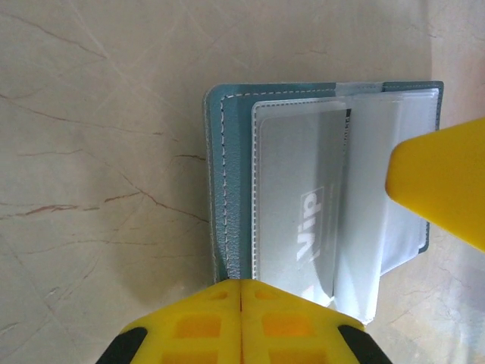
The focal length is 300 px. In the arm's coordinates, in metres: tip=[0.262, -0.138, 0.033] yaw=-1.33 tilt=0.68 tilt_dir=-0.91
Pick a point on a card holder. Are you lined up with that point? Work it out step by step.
Card holder: pixel (228, 151)
Going straight down, the gripper lands at: (212, 275)
Offset right in the image: about -0.004 m
Offset up in the image: about 0.045 m
Image right, in the arm's axes = (cos(yaw), sin(yaw)) = (cos(-1.33), sin(-1.33)) = (0.238, -0.971)
Image up, in the arm's axes = (-sin(yaw), cos(yaw)) = (0.971, 0.238)
Move = offset right * image right + offset up * image up = -0.004 * (0.238, -0.971) + 0.045 * (0.971, 0.238) = (0.043, 0.015) m
Target = tip + move = (0.262, -0.138) + (0.043, 0.015) = (0.305, -0.123) m
Distance to move = sqrt(0.043^2 + 0.015^2) = 0.046 m
Lined up (within 0.02 m)? 0.046 >= 0.02, so no
